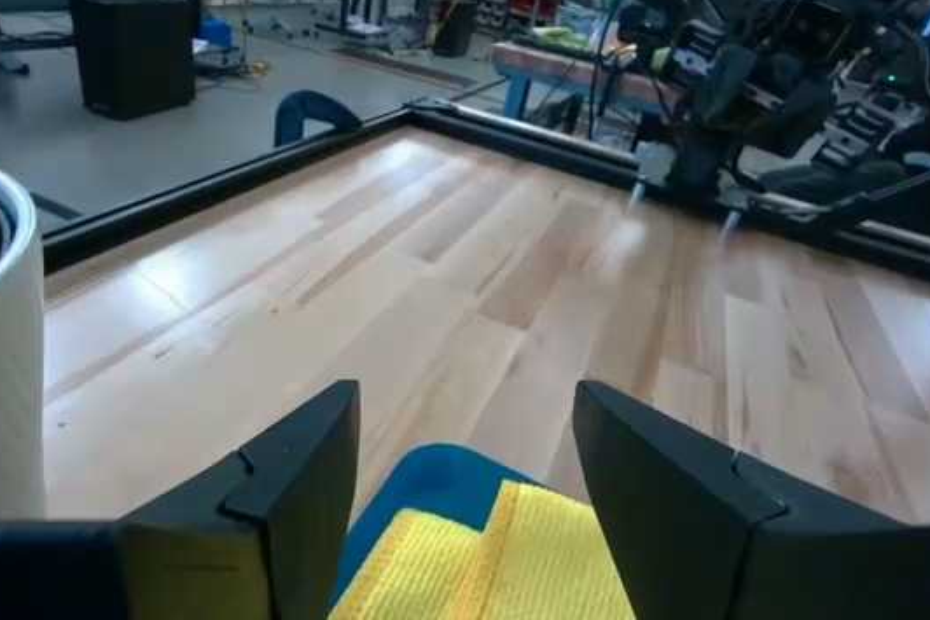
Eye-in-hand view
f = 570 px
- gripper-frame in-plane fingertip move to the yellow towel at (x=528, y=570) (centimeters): 1.8 to the right / 6.4 down
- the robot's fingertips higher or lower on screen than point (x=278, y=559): higher
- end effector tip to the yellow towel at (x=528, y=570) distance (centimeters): 7.1
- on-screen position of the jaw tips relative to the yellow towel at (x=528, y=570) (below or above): above
